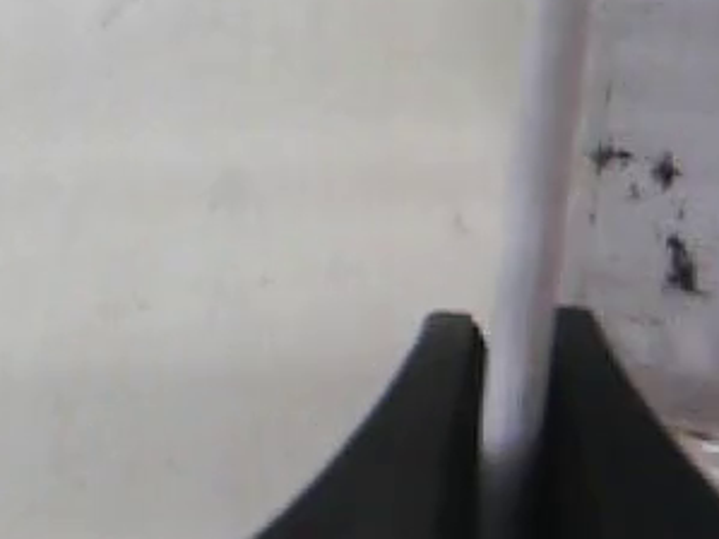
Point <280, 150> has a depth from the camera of 180 mm.
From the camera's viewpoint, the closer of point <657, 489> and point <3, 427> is point <657, 489>.
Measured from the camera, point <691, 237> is 170 mm away.
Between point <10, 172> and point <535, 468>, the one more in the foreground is point <535, 468>.
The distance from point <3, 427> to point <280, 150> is 64 mm.
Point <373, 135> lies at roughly 177 mm from the camera.
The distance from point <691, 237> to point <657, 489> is 92 mm.
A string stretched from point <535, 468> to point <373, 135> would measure 89 mm.
